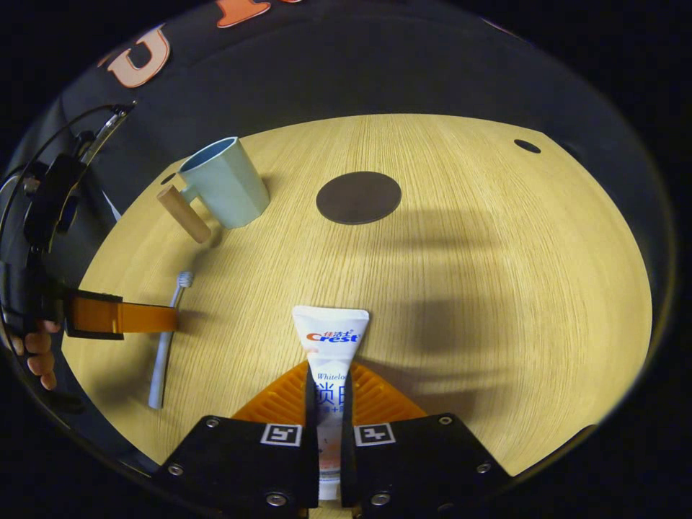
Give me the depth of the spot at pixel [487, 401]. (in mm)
101 millimeters
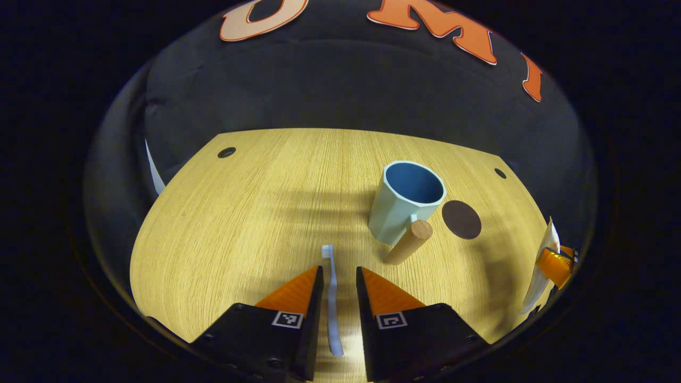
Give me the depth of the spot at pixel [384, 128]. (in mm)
458 millimeters
